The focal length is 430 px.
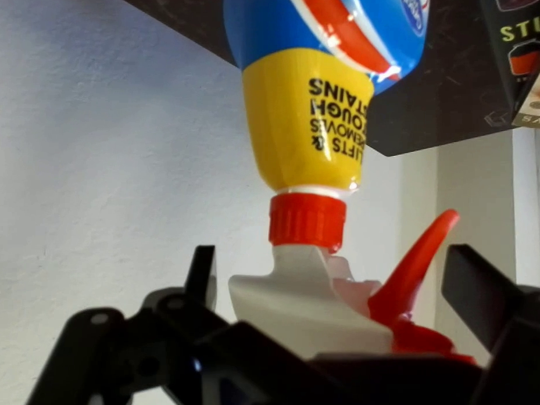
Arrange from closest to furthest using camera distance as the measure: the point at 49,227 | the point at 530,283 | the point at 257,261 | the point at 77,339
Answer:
the point at 77,339
the point at 49,227
the point at 257,261
the point at 530,283

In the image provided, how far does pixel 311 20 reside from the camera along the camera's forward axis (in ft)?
0.557

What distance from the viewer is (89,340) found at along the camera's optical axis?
96mm

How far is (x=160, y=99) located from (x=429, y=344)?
613 millimetres

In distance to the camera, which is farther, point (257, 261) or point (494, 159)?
point (494, 159)

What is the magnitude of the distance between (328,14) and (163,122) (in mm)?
538

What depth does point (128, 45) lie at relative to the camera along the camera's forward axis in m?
0.639

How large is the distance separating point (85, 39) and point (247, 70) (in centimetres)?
51.5

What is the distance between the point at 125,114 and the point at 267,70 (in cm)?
50.7

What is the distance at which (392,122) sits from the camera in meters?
0.531

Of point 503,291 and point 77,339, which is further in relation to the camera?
point 503,291

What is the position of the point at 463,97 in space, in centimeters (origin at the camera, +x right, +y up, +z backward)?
(20.4, 11.1, -46.0)

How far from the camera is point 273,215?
18.0cm

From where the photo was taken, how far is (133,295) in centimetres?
60.5

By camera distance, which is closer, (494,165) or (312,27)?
(312,27)

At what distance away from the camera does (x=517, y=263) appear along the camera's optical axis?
117.8 centimetres

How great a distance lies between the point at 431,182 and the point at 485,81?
2.992ft

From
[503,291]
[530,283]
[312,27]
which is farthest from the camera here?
[530,283]

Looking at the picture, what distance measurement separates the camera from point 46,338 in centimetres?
51.5

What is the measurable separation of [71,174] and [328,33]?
0.486 m

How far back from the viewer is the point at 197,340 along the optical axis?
0.310 feet

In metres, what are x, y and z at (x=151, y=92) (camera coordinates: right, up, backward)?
(-0.186, 0.173, -0.661)

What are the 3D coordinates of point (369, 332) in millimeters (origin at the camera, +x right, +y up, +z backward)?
(34, -44, -146)
